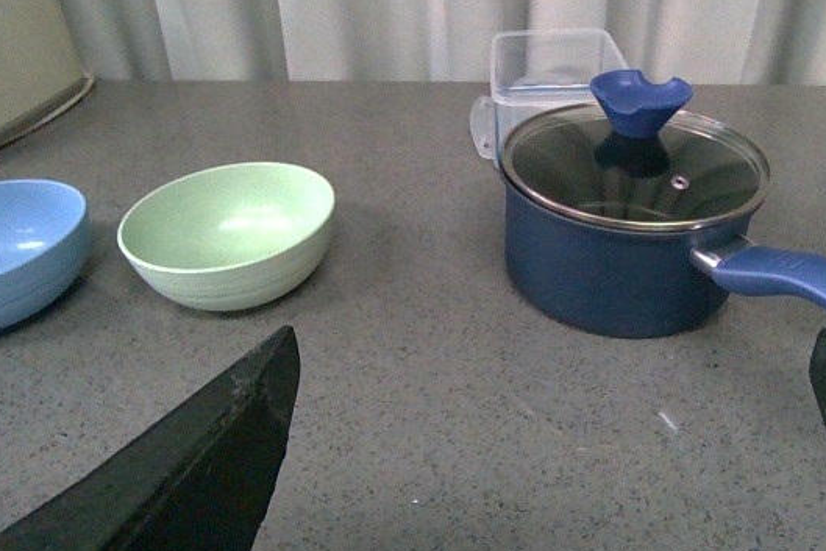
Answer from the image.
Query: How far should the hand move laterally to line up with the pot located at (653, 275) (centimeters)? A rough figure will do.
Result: 8 centimeters right
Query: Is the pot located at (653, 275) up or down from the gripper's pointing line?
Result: down
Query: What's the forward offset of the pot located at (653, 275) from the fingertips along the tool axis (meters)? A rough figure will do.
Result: 0.20 meters
